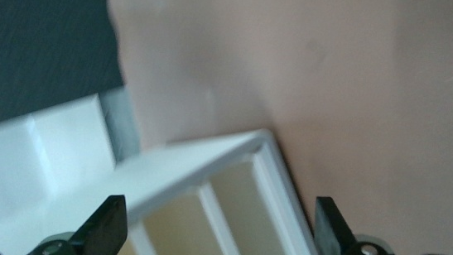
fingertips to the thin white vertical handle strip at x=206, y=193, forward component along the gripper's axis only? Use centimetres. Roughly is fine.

Around 13 centimetres.

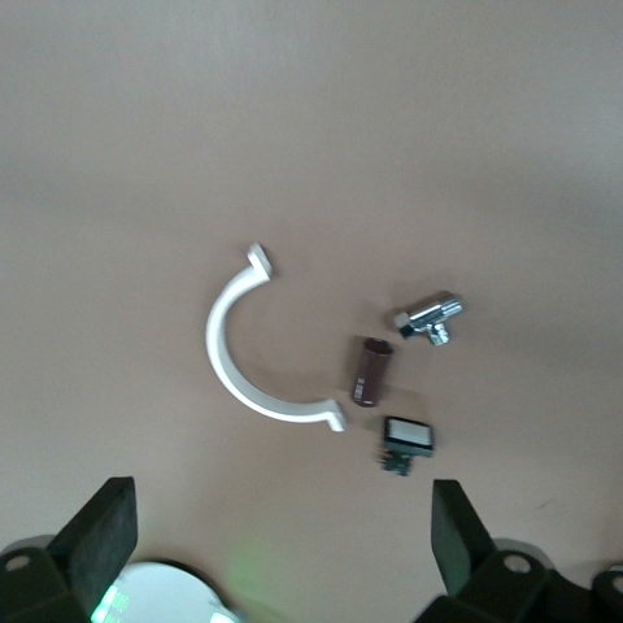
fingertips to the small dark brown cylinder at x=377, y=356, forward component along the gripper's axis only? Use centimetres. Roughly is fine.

Around 31 centimetres.

